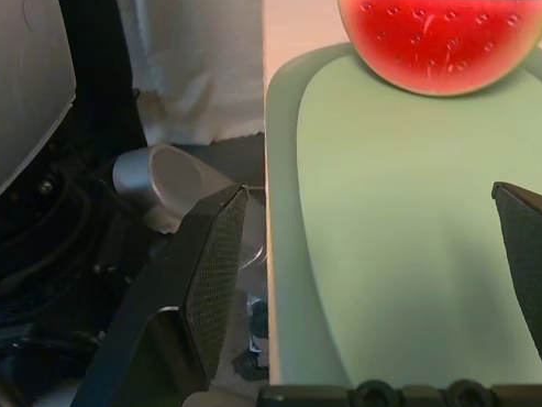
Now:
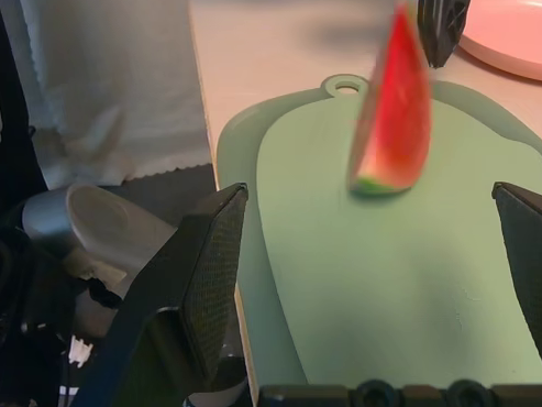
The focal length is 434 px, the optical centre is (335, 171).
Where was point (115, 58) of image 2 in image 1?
[208, 27]
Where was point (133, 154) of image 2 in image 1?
[221, 117]
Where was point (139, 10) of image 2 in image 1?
out of view
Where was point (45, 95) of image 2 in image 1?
[148, 60]
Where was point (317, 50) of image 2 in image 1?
hidden
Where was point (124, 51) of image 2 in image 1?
[215, 20]
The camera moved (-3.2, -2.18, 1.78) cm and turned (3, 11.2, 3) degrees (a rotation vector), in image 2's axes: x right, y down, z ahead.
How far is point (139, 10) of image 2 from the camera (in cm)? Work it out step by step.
Match in image 1: out of view, so can't triangulate
Depth ≈ 89.6 cm
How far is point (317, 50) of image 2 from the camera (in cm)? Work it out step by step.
Match in image 1: hidden, so can't triangulate
Depth ≈ 38.6 cm
